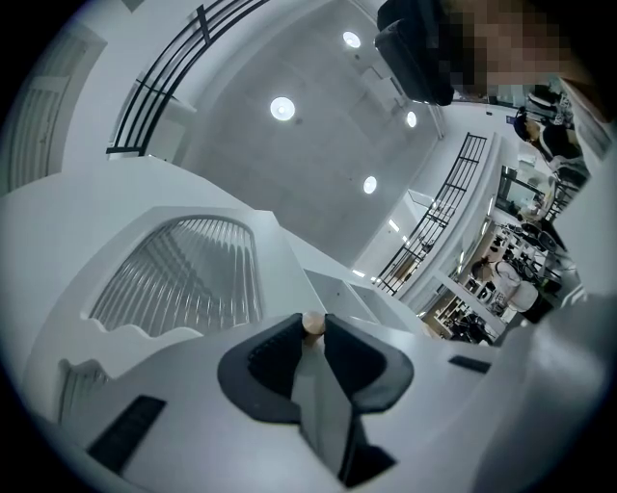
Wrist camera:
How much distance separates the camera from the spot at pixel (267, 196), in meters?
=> 4.00 m.
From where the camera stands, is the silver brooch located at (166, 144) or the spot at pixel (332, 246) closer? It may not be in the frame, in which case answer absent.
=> absent
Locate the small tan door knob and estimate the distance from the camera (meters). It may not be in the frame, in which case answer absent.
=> (313, 324), 0.10 m
